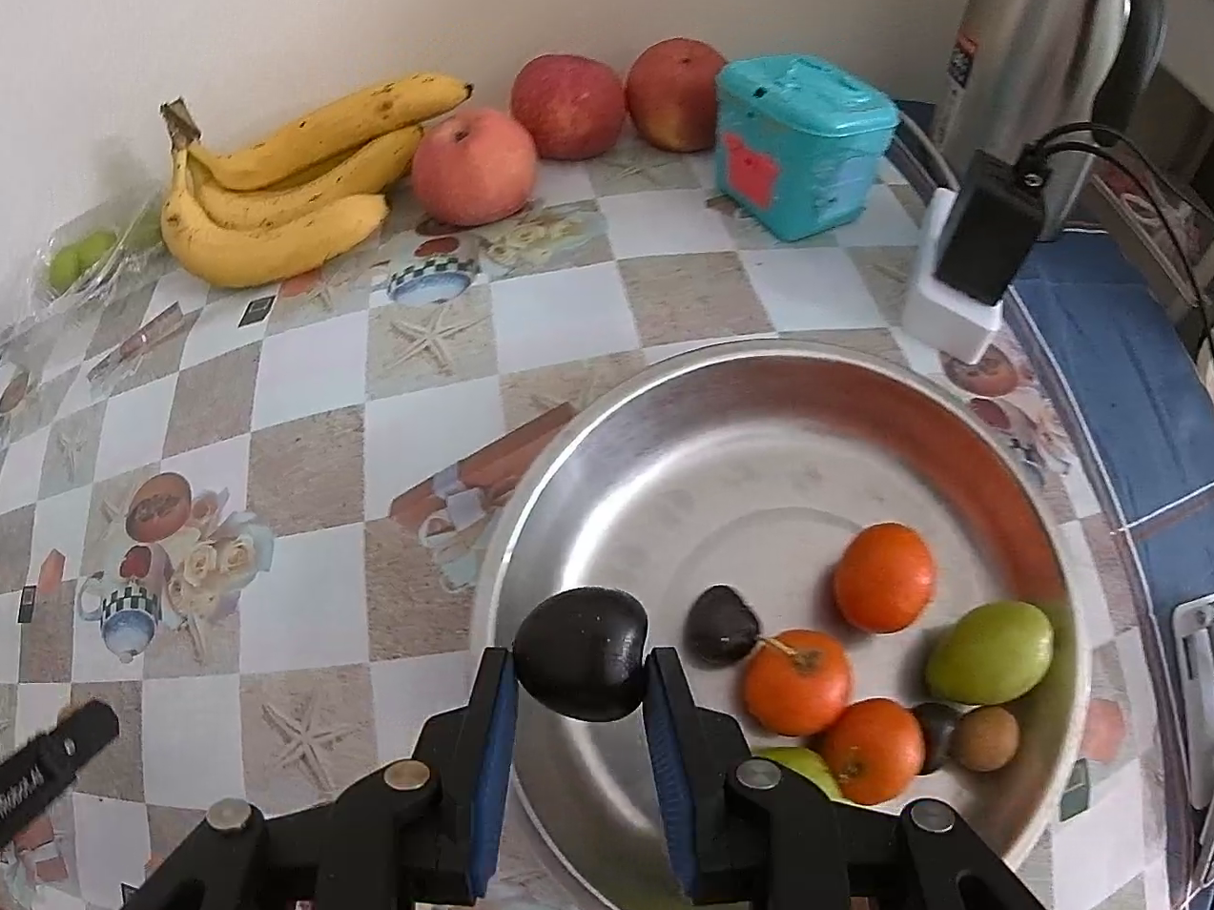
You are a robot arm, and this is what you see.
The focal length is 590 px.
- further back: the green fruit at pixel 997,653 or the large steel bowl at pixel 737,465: The large steel bowl.
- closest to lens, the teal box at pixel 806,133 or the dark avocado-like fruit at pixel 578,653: The dark avocado-like fruit.
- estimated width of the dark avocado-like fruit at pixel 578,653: 1 inch.
